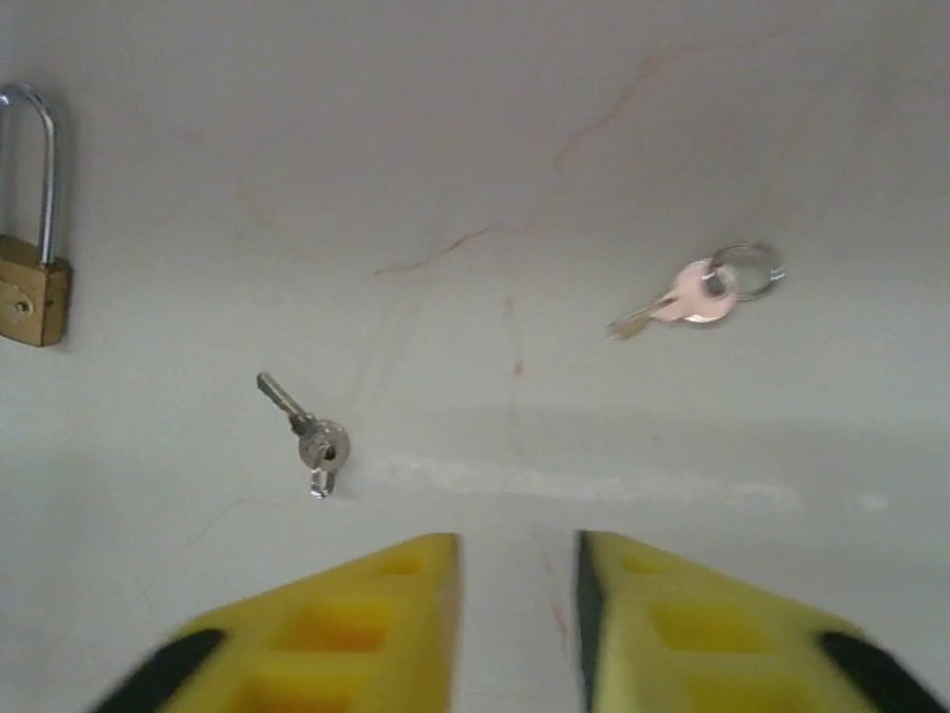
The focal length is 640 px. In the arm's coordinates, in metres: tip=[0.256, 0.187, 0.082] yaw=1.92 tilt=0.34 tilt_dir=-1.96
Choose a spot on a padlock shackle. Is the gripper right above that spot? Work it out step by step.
Padlock shackle: pixel (37, 105)
Going straight down, the gripper lands at: (590, 409)
Offset right in the image ≈ -0.160 m
Offset up in the image ≈ 0.076 m
Image right, in the arm's axes = (cos(yaw), sin(yaw)) = (cos(1.92), sin(1.92)) = (-0.342, 0.940)
Image up, in the arm's axes = (-sin(yaw), cos(yaw)) = (-0.940, -0.342)
Move = offset right × image right + offset up × image up = -0.160 × (-0.342, 0.940) + 0.076 × (-0.940, -0.342) = (-0.017, -0.176) m
New position = tip + move = (0.256, 0.187) + (-0.017, -0.176) = (0.239, 0.011) m
Distance to move = √((-0.017)² + (-0.176)²) = 0.177 m
Lined up (within 0.02 m)? 0.177 ≥ 0.02, so no
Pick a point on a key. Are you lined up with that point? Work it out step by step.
Key: pixel (325, 444)
Going straight down, the gripper lands at: (590, 409)
Offset right in the image ≈ -0.076 m
Offset up in the image ≈ -0.018 m
Image right, in the arm's axes = (cos(yaw), sin(yaw)) = (cos(1.92), sin(1.92)) = (-0.342, 0.940)
Image up, in the arm's axes = (-sin(yaw), cos(yaw)) = (-0.940, -0.342)
Move = offset right × image right + offset up × image up = -0.076 × (-0.342, 0.940) + (-0.018) × (-0.940, -0.342) = (0.043, -0.065) m
New position = tip + move = (0.256, 0.187) + (0.043, -0.065) = (0.299, 0.122) m
Distance to move = √(0.043² + (-0.065)²) = 0.078 m
Lined up (within 0.02 m)? 0.078 ≥ 0.02, so no
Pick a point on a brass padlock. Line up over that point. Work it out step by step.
Brass padlock: pixel (34, 275)
Going straight down, the gripper lands at: (590, 409)
Offset right in the image ≈ -0.162 m
Offset up in the image ≈ 0.029 m
Image right, in the arm's axes = (cos(yaw), sin(yaw)) = (cos(1.92), sin(1.92)) = (-0.342, 0.940)
Image up, in the arm's axes = (-sin(yaw), cos(yaw)) = (-0.940, -0.342)
Move = offset right × image right + offset up × image up = -0.162 × (-0.342, 0.940) + 0.029 × (-0.940, -0.342) = (0.028, -0.162) m
New position = tip + move = (0.256, 0.187) + (0.028, -0.162) = (0.284, 0.025) m
Distance to move = √(0.028² + (-0.162)²) = 0.164 m
Lined up to begin with (within 0.02 m)? 0.164 ≥ 0.02, so no
